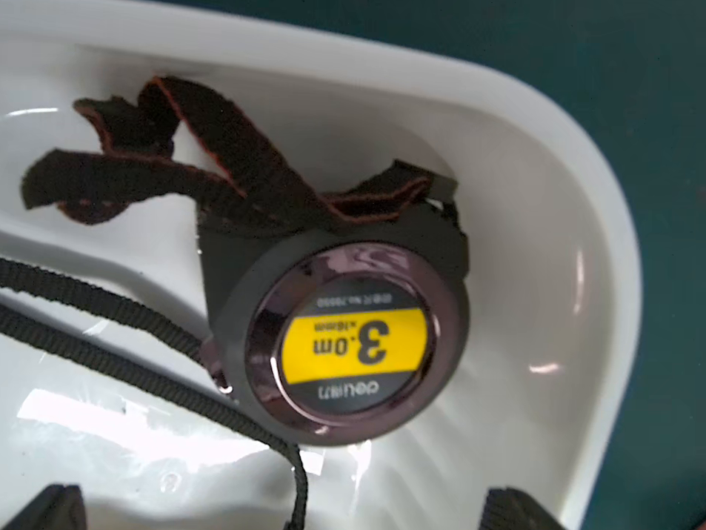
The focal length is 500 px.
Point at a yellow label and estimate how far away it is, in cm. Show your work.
Pixel: (354, 345)
Opposite edges: (281, 352), (426, 335)
Apparent size = sqrt((426 - 281)^2 + (352 - 335)^2) = 146 px
True size ≈ 3.4 cm
Depth = focal length * true size / apparent size = 500 * 3.4 / 146 = 11.6 cm
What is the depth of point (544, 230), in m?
0.095
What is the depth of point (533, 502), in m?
0.088
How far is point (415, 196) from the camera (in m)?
0.109
